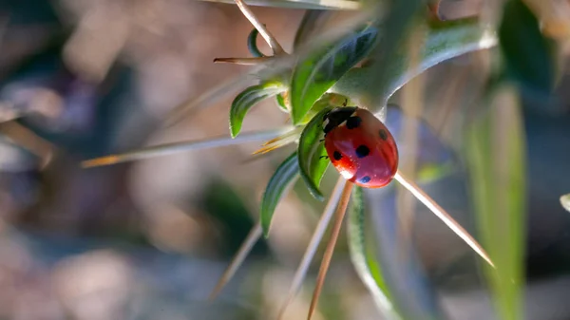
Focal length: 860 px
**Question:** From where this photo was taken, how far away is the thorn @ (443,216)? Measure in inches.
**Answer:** 2.5 in.

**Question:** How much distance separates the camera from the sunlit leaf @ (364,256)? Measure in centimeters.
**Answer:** 7.3 cm.

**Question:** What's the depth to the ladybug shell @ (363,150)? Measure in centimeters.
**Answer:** 6.3 cm.

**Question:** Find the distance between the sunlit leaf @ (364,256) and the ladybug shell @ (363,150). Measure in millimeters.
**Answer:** 14 mm.

